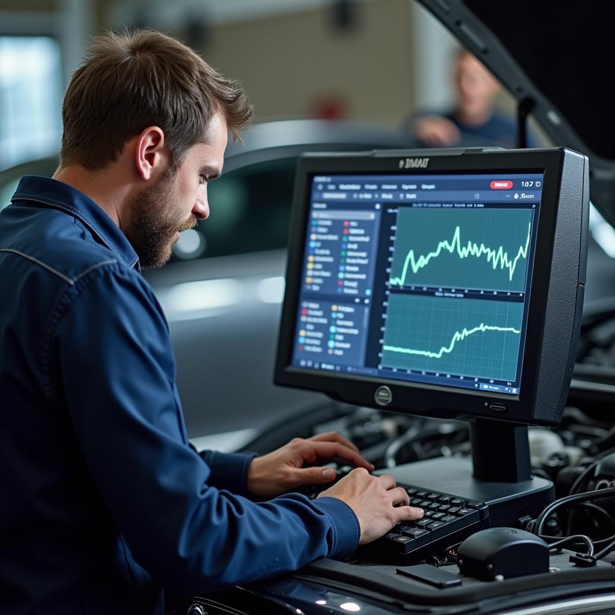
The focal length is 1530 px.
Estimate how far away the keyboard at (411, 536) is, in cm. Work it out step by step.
Endpoints: (351, 558), (488, 510)
Physical size ≈ 16.9 cm
Size in the image = √((488 − 351)² + (558 − 510)²) = 145 px
Distance = focal length × physical size / size in the image = 1530 × 16.9 / 145 = 178.3 cm
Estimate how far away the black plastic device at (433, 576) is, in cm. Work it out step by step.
Endpoints: (403, 566), (459, 585)
Physical size ≈ 6.3 cm
Size in the image = √((459 − 403)² + (585 − 566)²) = 59 px
Distance = focal length × physical size / size in the image = 1530 × 6.3 / 59 = 163.4 cm
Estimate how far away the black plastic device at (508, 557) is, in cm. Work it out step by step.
Endpoints: (457, 558), (548, 547)
Physical size ≈ 9.8 cm
Size in the image = √((548 − 457)² + (558 − 547)²) = 92 px
Distance = focal length × physical size / size in the image = 1530 × 9.8 / 92 = 163.0 cm
